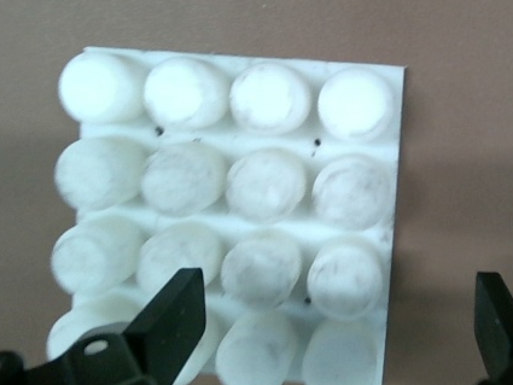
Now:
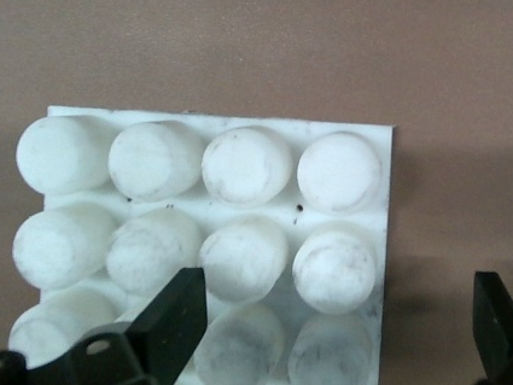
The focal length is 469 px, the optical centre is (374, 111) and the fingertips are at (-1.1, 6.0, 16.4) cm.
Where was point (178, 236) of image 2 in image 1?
[207, 162]
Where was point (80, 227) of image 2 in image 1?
[116, 154]
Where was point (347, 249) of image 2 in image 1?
[363, 172]
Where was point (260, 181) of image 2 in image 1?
[284, 109]
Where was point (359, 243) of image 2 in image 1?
[373, 168]
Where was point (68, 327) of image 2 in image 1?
[107, 243]
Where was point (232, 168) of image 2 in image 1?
[259, 97]
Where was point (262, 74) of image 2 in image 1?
[283, 19]
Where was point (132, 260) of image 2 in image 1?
[166, 181]
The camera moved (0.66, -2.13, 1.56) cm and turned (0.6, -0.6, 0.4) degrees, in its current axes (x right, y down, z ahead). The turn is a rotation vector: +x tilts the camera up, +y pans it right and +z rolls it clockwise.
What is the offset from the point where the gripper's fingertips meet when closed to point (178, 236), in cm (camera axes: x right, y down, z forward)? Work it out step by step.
Match in image 1: (207, 162)
Lens distortion: small
With the camera's turn undone = (207, 162) rotated by (-0.6, 0.6, -0.4) degrees = (213, 168)
Disparity in y = 168 - 236 = -68 px
Pixels from centre = 168 - 111 = 57 px
Depth = (focal length * move down - pixels from centre * move ahead) / disparity = (469 * (-2.13) - 57 * 1.56) / (-68) = (-998.97 - 88.92) / (-68) = -1087.89 / (-68) = 16.0 cm
Right of the camera = (x - centre x) * depth / focal length = (178 - 374) * 16.0 / 469 = -6.7 cm
Down from the camera = (y - centre y) * depth / focal length = (236 - 111) * 16.0 / 469 = 4.3 cm
Offset = (right, down, depth) - fingertips = (-6.7, 4.3, 16.0) - (-1.1, 6.0, 16.4) = (-5.6, -1.7, -0.4) cm
Between the fingers? no
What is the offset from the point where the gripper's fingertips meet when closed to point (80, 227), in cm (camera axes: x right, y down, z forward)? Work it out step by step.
Match in image 1: (116, 154)
Lens distortion: small
With the camera's turn undone = (116, 154) rotated by (-0.6, 0.6, -0.4) degrees = (122, 160)
Disparity in y = 160 - 227 = -67 px
Pixels from centre = 160 - 111 = 49 px
Depth = (focal length * move down - pixels from centre * move ahead) / disparity = (469 * (-2.13) - 49 * 1.56) / (-67) = (-998.97 - 76.44) / (-67) = -1075.41 / (-67) = 16.1 cm
Right of the camera = (x - centre x) * depth / focal length = (80 - 374) * 16.1 / 469 = -10.1 cm
Down from the camera = (y - centre y) * depth / focal length = (227 - 111) * 16.1 / 469 = 4.0 cm
Offset = (right, down, depth) - fingertips = (-10.1, 4.0, 16.1) - (-1.1, 6.0, 16.4) = (-9.0, -2.0, -0.3) cm
Between the fingers? no
